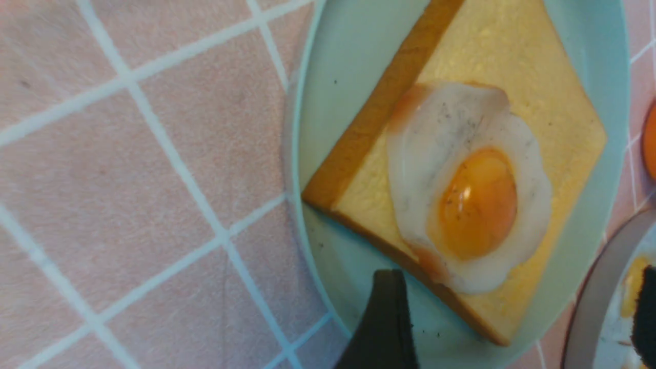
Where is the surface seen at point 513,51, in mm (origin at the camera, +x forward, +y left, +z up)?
(174, -65, 53)

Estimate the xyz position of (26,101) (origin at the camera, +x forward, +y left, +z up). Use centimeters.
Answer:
(11.1, 7.4, 2.2)

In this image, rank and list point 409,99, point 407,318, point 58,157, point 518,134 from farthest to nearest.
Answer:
point 518,134 > point 409,99 > point 58,157 > point 407,318

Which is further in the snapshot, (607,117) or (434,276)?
(607,117)

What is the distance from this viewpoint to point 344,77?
0.511ft

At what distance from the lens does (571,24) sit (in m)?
0.23

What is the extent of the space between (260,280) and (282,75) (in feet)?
0.22

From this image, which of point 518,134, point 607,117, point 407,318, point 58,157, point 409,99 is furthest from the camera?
point 607,117

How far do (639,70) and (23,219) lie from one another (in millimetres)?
323

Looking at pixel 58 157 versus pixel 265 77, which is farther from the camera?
pixel 265 77

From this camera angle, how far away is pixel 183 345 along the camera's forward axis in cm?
14.5

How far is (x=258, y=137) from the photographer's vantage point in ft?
0.49

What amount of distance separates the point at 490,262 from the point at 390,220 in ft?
0.16

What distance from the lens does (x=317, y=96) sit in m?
0.15

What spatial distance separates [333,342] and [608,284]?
194 mm

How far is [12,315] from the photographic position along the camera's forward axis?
11.7 centimetres

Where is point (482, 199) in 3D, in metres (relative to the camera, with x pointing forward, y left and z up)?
(0.162, -0.050, -0.002)

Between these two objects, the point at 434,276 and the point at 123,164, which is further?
the point at 434,276

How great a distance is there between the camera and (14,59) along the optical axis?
10.8 cm

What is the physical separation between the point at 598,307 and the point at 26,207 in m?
0.29

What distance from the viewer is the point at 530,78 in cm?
18.2

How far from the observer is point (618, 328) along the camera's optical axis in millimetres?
296

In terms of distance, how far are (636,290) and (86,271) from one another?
1.035ft
